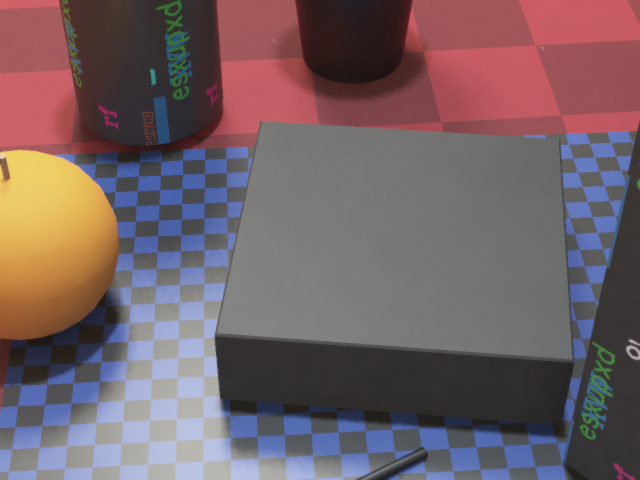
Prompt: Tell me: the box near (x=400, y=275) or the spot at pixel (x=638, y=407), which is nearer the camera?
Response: I'd say the spot at pixel (x=638, y=407).

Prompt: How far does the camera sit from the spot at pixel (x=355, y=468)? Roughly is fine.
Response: About 436 millimetres.

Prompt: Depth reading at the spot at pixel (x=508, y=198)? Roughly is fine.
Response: The spot at pixel (x=508, y=198) sits about 484 millimetres away.

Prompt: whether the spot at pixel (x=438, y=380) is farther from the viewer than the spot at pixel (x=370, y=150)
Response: No.

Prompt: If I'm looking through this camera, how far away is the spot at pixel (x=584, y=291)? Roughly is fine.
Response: Somewhere near 497 millimetres.

